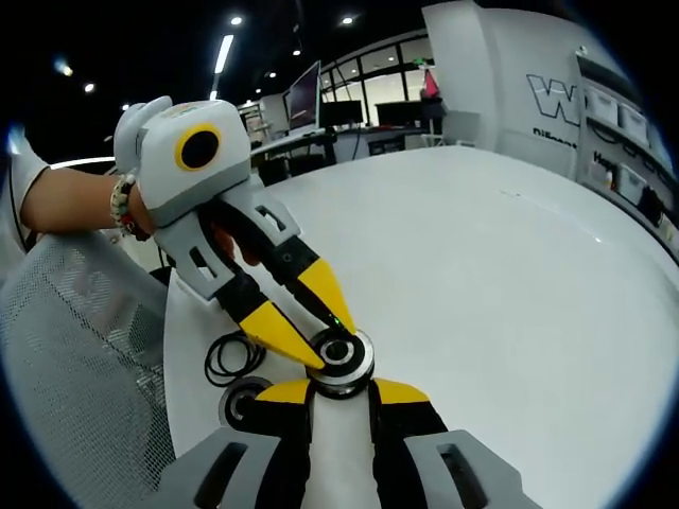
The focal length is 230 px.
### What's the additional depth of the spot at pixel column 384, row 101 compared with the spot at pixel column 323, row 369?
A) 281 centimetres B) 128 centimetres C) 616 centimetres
A)

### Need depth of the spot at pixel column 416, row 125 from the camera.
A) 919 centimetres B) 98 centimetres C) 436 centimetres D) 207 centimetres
D)

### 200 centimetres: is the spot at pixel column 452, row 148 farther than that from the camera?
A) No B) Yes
A)

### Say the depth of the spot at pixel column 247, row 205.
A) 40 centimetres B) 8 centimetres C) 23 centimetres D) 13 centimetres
D)

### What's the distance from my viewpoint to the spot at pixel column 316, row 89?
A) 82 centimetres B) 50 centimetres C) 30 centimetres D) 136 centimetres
B)

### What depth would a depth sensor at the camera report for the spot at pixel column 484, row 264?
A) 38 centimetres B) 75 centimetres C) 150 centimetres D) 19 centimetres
D)

